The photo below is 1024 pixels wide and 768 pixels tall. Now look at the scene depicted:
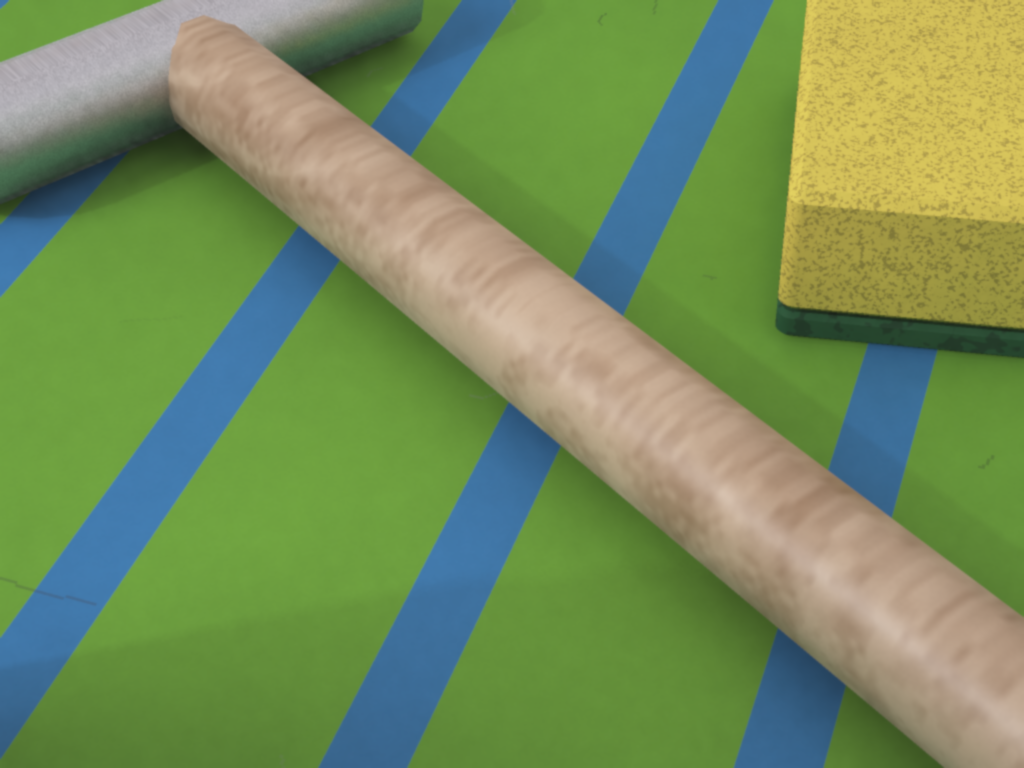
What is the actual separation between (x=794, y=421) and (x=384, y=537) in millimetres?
78

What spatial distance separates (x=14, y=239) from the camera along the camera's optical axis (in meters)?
0.374

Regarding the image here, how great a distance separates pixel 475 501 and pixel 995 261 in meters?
0.104

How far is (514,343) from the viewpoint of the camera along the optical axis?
12.43 inches

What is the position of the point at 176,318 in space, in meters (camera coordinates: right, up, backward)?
(-0.066, 0.013, -0.355)

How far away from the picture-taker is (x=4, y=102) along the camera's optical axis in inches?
14.50

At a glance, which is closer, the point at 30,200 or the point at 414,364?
the point at 414,364

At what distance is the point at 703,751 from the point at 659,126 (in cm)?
16.9

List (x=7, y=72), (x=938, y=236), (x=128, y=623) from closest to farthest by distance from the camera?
(x=128, y=623) → (x=938, y=236) → (x=7, y=72)

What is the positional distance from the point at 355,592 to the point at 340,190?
8.6cm

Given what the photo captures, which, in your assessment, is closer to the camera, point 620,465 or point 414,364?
point 620,465

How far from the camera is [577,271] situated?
0.363 metres

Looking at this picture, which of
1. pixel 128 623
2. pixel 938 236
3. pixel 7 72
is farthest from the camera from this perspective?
pixel 7 72

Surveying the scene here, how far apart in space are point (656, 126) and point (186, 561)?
15.5 cm

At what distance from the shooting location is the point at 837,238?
0.329 m

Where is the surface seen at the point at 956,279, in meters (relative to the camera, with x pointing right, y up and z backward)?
(0.081, 0.019, -0.331)

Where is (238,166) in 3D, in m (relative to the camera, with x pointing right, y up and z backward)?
(-0.056, 0.045, -0.373)

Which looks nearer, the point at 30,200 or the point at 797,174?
the point at 797,174

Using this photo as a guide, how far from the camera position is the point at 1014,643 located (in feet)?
0.847

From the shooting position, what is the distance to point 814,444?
1.068 ft

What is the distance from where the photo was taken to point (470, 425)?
0.331 m

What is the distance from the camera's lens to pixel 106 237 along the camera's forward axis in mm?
374

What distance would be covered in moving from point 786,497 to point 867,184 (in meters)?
0.074
